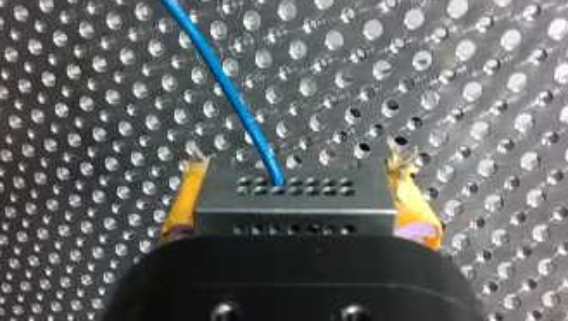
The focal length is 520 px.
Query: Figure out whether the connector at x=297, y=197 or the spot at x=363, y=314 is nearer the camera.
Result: the spot at x=363, y=314
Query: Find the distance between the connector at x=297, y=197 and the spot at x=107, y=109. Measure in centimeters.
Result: approximately 23.7 cm
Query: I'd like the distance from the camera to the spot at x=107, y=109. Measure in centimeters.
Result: approximately 31.9 cm
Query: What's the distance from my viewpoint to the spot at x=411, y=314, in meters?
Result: approximately 0.075 m
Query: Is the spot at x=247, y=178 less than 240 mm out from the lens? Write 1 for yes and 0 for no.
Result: 1
